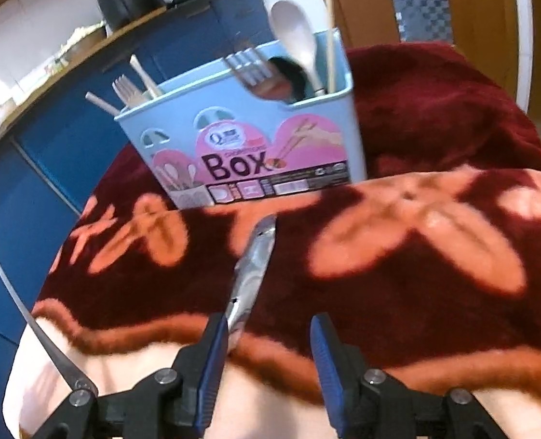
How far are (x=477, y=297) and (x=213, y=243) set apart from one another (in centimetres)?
18.8

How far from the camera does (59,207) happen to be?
1.934 feet

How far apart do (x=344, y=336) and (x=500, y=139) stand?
0.217 m

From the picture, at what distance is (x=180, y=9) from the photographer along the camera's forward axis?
0.788 m

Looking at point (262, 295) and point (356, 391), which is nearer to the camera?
point (356, 391)

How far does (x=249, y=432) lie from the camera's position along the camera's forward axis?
0.126m

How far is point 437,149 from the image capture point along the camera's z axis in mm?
229

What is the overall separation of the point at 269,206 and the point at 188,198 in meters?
0.084

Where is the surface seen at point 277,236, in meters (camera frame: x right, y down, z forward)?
(0.005, 0.012, 0.211)

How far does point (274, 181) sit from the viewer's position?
235 millimetres

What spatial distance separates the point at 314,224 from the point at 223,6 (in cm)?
116.7

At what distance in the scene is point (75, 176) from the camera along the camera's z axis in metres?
0.619

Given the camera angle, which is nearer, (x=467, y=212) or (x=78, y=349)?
(x=467, y=212)

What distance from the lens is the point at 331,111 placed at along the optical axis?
0.616 feet

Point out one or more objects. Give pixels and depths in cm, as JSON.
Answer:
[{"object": "metal fork", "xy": [33, 323], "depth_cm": 13.7}, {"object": "metal utensil", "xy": [250, 271], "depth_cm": 19.5}]

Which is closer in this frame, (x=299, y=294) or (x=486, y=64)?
(x=299, y=294)

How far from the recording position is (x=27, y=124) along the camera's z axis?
482mm

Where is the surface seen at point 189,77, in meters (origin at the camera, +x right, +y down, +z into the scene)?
(-0.073, -0.132, 0.243)
